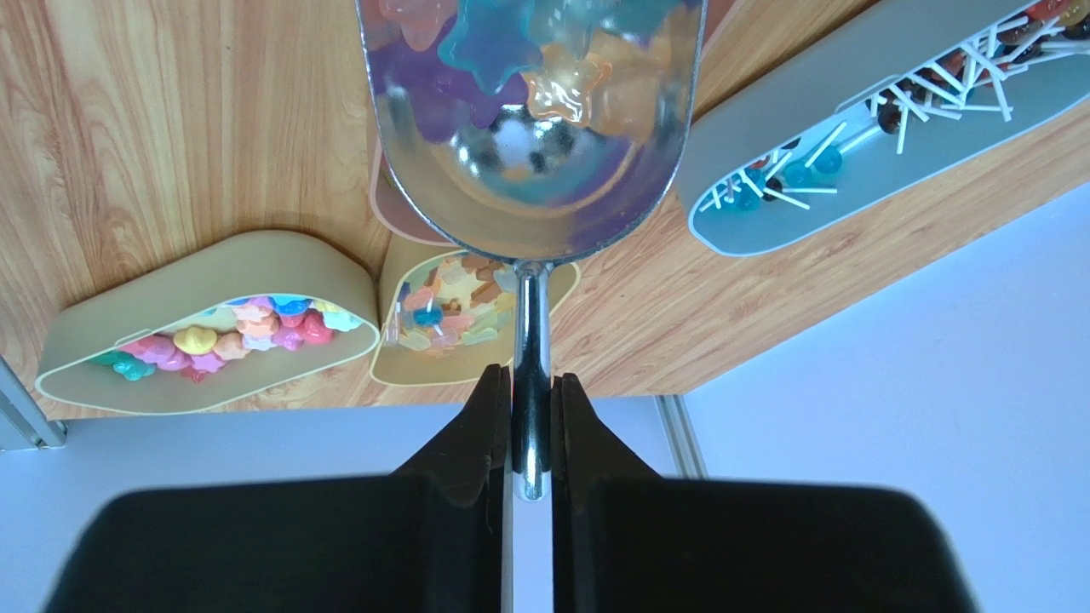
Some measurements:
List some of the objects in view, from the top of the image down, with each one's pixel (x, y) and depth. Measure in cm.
- beige plastic container: [389, 205], 23.6 cm
- beige plastic container: [258, 262], 26.8 cm
- colorful candy: [342, 321], 32.8 cm
- colorful candy: [266, 326], 33.8 cm
- colorful candy: [313, 329], 33.7 cm
- colorful candy: [290, 339], 35.1 cm
- colorful candy: [192, 340], 34.5 cm
- colorful candy: [230, 346], 35.8 cm
- star-shaped candy: [209, 362], 36.9 cm
- beige plastic container: [391, 365], 42.6 cm
- colorful candy: [132, 369], 34.8 cm

